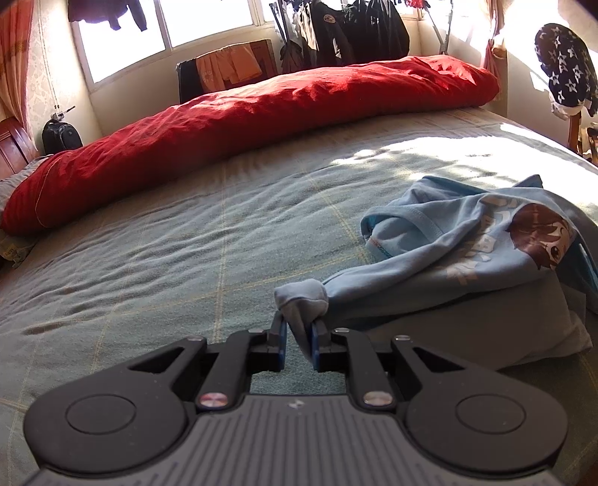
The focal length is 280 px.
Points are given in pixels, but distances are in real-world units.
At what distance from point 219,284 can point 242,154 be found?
448 mm

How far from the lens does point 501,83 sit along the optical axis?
1.301 metres

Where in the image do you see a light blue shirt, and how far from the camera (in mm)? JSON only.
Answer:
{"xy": [467, 254], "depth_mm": 171}

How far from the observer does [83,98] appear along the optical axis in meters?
1.536

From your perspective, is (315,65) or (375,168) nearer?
(375,168)

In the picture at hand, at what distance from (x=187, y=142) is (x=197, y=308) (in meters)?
0.483

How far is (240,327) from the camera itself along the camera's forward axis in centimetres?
25.6

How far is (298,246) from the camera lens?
1.090 feet

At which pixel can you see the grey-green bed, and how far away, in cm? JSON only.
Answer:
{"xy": [187, 262], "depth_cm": 35.9}

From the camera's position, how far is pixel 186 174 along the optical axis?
64.3 cm

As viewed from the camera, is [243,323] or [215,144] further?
[215,144]

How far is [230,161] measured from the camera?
25.19 inches

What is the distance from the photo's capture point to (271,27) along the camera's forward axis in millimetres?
1735

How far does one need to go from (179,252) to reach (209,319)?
15.5 centimetres

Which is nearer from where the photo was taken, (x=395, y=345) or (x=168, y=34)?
(x=395, y=345)

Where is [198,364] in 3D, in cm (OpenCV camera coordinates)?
(-3.1, 3.5, 8.0)

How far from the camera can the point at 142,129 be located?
696mm

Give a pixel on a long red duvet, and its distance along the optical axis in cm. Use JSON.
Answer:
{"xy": [262, 123], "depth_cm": 62.5}

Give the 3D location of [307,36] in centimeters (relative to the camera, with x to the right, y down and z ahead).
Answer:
(6.5, -131.8, 132.7)

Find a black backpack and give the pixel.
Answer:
[62,137]

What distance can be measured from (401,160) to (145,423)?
0.519 m
